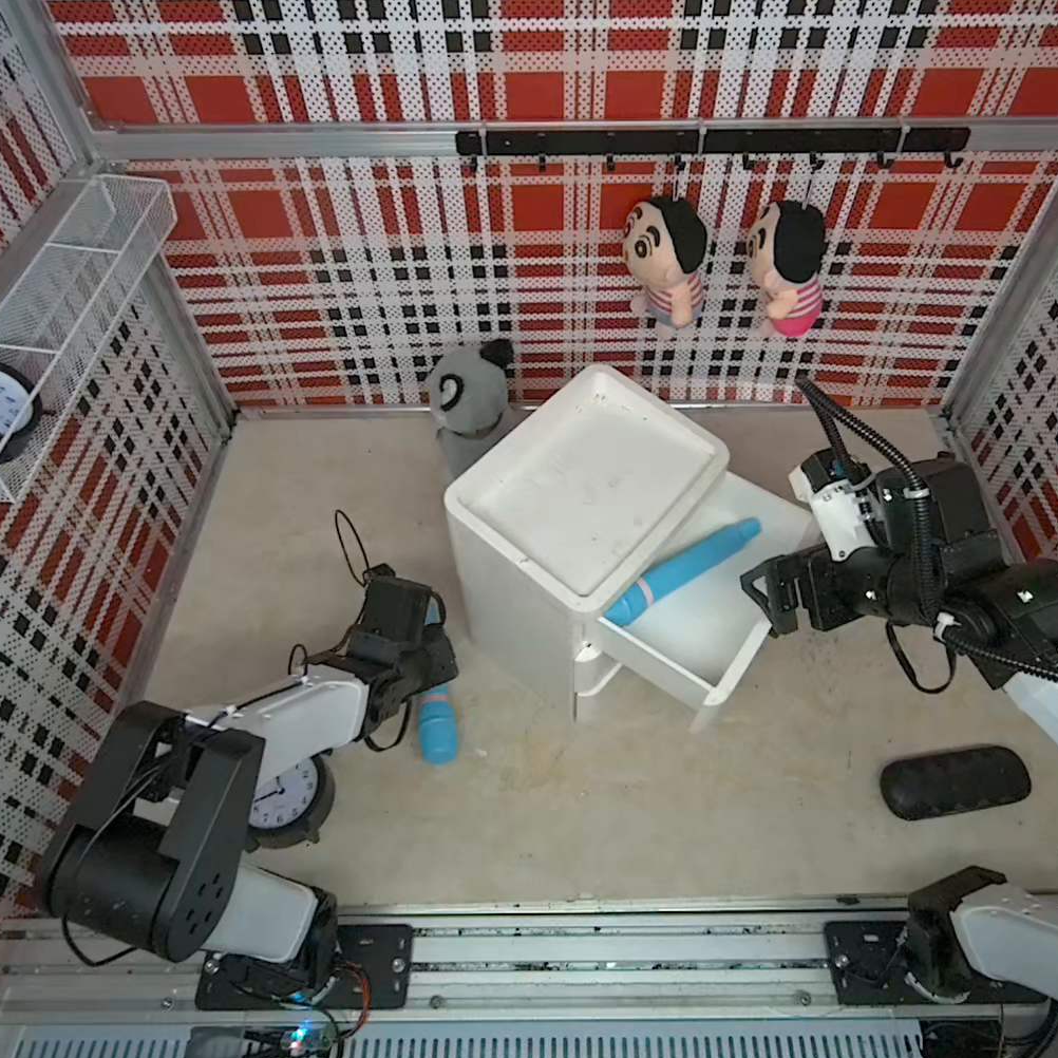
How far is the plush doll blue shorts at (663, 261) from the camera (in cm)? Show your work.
Opposite edges: (663, 194), (663, 328)
True span ~ 16.4 cm
Span in the image = 328 - 194 = 134 px
Focal length ~ 770 px
Distance = focal length * true span / span in the image = 770 * 16.4 / 134 = 94.2 cm
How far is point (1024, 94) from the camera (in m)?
0.900
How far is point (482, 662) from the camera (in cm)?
95.2
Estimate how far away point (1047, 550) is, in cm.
106.2
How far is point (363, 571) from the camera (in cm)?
86.6
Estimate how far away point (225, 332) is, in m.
1.155
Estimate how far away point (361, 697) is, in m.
0.645
